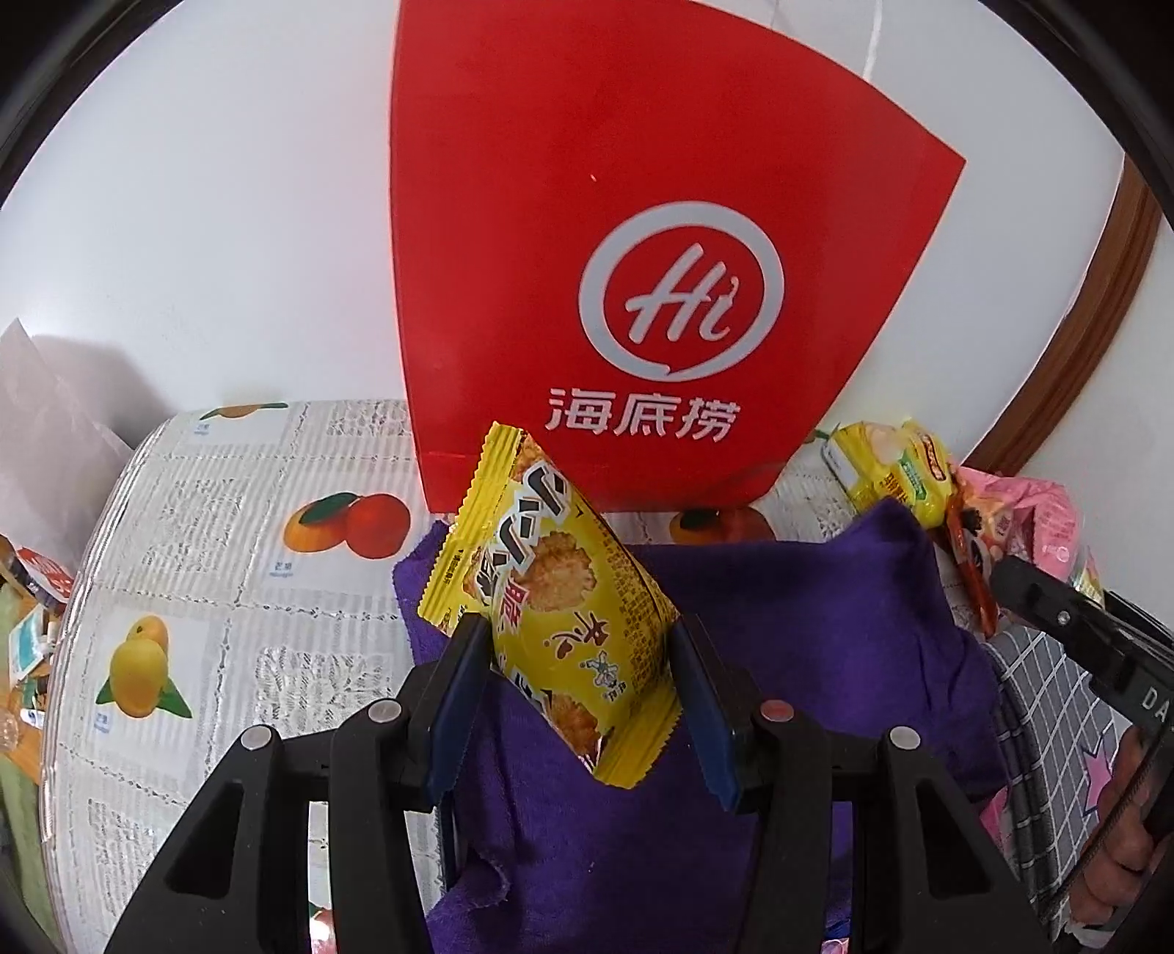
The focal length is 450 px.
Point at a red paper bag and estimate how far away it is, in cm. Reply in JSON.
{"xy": [646, 243], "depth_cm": 13.8}
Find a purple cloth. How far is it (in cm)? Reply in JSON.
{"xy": [808, 624], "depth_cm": 24.6}
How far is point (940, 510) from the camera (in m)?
0.308
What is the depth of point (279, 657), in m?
0.187
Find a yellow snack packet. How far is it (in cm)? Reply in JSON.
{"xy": [558, 595], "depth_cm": 9.5}
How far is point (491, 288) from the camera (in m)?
0.149
